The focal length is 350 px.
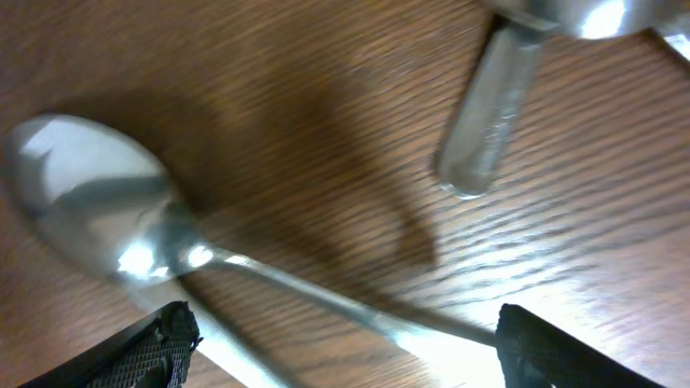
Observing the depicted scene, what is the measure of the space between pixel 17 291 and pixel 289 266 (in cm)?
8.7

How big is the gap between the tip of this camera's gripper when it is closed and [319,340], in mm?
30

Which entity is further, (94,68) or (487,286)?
(487,286)

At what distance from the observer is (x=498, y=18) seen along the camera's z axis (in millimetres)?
101

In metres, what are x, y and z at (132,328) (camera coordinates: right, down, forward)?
(-0.045, 0.029, 0.075)

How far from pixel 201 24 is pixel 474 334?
0.132 metres

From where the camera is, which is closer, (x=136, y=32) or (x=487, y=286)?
(x=136, y=32)

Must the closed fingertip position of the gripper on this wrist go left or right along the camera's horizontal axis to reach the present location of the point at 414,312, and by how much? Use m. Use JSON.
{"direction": "right", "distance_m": 0.025}

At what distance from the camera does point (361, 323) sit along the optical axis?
119mm

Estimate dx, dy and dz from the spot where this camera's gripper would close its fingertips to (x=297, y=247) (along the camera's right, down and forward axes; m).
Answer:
(-0.014, -0.017, 0.017)

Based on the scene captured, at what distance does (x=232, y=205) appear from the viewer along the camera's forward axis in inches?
4.27

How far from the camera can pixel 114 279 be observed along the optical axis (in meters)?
0.111

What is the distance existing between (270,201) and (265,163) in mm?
12

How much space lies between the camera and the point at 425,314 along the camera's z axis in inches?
4.71

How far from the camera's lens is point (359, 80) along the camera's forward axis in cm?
10.3

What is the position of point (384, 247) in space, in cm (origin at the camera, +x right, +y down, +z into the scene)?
(1.4, 1.8, 11.4)

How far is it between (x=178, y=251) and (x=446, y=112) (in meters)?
0.093

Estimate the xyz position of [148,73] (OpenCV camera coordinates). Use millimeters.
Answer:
(-55, -34, 99)

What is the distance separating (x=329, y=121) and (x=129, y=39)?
0.198ft

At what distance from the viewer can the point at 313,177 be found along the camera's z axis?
10.8cm

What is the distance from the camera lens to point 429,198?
11.1 centimetres

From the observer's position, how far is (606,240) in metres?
0.118

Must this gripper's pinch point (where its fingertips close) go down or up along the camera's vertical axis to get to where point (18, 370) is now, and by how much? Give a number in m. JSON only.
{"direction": "down", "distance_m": 0.024}

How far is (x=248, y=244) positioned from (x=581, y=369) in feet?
0.292
